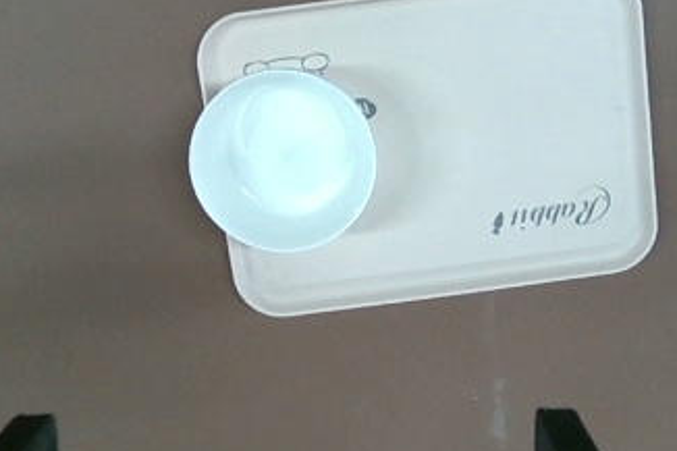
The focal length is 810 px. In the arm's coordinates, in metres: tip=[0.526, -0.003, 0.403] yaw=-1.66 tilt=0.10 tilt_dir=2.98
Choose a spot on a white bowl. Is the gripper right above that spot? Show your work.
White bowl: pixel (283, 152)
Where the gripper would land: (339, 109)
Error right in the picture ≈ -0.040 m
Error up in the picture ≈ -0.033 m
Picture right, in the arm's axes = (cos(yaw), sin(yaw)) = (cos(-1.66), sin(-1.66)) = (-0.089, -0.996)
Picture up, in the arm's axes = (-sin(yaw), cos(yaw)) = (0.996, -0.089)
Move = error right × picture right + error up × picture up = -0.040 × (-0.089, -0.996) + (-0.033) × (0.996, -0.089) = (-0.029, 0.043) m
Goal = tip + move = (0.526, -0.003) + (-0.029, 0.043) = (0.497, 0.040) m
Distance to move = √((-0.029)² + 0.043²) = 0.052 m
Lined up (within 0.02 m)? 0.052 ≥ 0.02, so no
